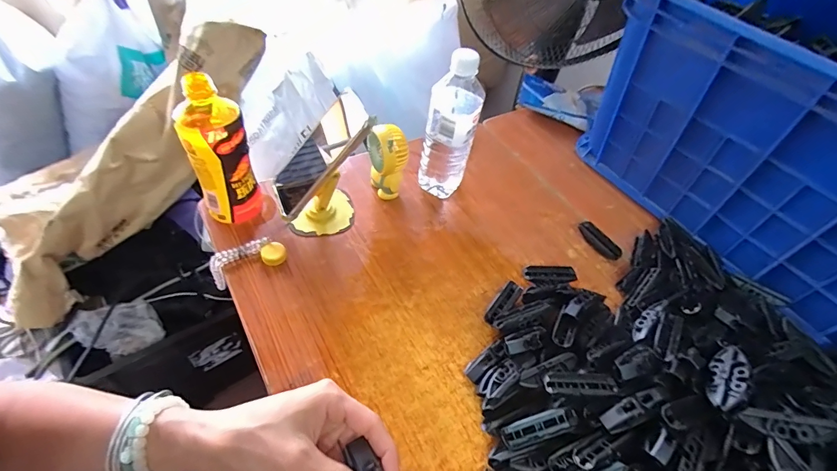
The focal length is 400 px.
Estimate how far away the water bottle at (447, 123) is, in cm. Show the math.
Endpoints: (469, 48), (433, 195)
True span ≈ 20.9 cm
Span in the image = √((469 − 433)² + (195 − 48)²) = 151 px
Distance from the camera = focal length × true span ÷ span in the image = 400 × 20.9 ÷ 151 = 55.4 cm
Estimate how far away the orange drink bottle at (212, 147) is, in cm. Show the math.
Endpoints: (189, 72), (249, 219)
True span ≈ 19.3 cm
Span in the image = √((249 − 189)² + (219 − 72)²) = 159 px
Distance from the camera = focal length × true span ÷ span in the image = 400 × 19.3 ÷ 159 = 48.6 cm
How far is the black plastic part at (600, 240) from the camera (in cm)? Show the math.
Endpoints: (579, 223), (618, 259)
True span ≈ 7.8 cm
Span in the image = √((618 − 579)² + (259 − 223)²) = 53 px
Distance from the camera = focal length × true span ÷ span in the image = 400 × 7.8 ÷ 53 = 58.9 cm
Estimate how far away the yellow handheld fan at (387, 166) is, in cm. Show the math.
Endpoints: (384, 124), (393, 199)
True span ≈ 10.8 cm
Span in the image = √((393 − 384)² + (199 − 124)²) = 76 px
Distance from the camera = focal length × true span ÷ span in the image = 400 × 10.8 ÷ 76 = 56.8 cm
